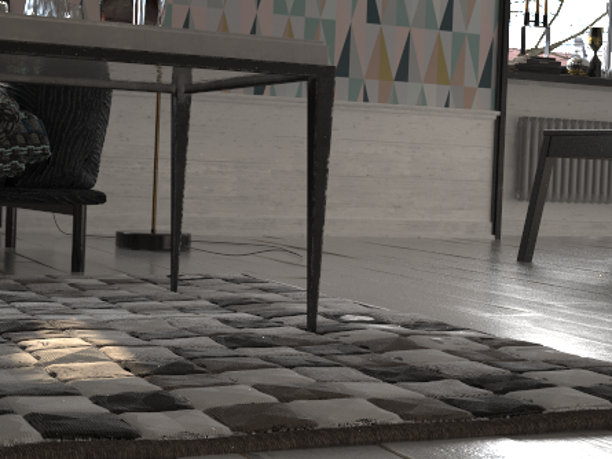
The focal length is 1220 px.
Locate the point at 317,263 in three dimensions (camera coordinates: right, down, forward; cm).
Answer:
(2, 6, 203)

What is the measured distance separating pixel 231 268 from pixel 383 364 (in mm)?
1796

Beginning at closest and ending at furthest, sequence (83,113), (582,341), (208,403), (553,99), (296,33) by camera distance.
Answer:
(208,403) → (582,341) → (83,113) → (296,33) → (553,99)

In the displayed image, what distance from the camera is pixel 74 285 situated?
2.68 metres

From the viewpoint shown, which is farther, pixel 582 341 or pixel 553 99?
pixel 553 99

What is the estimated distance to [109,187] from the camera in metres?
4.90

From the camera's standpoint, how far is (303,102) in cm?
522

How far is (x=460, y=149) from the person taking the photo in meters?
5.60

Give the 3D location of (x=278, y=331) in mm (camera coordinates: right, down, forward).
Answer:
(-46, 170, 2029)

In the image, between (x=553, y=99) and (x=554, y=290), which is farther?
(x=553, y=99)

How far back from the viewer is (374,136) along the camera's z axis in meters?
5.41

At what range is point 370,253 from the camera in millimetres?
4333

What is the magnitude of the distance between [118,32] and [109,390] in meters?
0.65

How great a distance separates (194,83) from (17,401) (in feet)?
3.93

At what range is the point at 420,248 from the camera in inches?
187

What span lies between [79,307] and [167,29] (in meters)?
0.65

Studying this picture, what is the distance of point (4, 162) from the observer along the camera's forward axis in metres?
2.99

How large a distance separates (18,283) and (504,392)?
1432 millimetres

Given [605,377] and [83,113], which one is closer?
[605,377]

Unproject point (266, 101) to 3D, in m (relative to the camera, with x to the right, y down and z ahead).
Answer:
(-0.17, -0.55, 5.16)

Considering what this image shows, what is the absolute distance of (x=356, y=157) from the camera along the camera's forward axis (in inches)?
212

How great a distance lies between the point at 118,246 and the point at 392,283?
1222mm

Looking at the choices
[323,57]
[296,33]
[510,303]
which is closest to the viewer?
[323,57]
